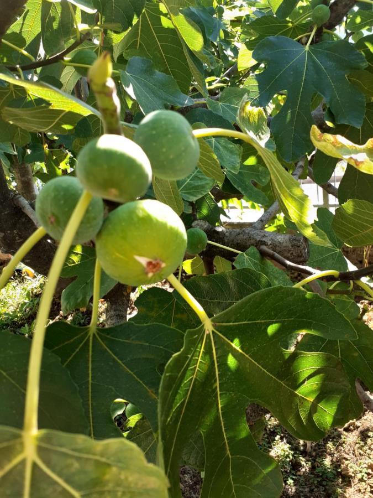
The camera sees the unripe fig at (141, 242) at a depth of 33.0 centimeters.
The large green fig leaf at (285, 185) sits 44.6 centimeters from the camera.
The leaf stem at (45, 314) is at a depth of 31.8 centimeters.
The vector from the cluster of figs at (123, 183) to the leaf stem at (45, 314) has a length of 7.0 centimeters.
The distance from the camera to the spot at pixel (219, 292) comes out to 57.3 centimeters.
Between the small twig at (52, 58) and the spot at pixel (138, 398), the distance is 31.3 centimeters.
Out of the cluster of figs and the small twig at (52, 58), the one further from the camera is the small twig.
The distance from the camera to the spot at pixel (216, 407) is 45.1 centimeters.
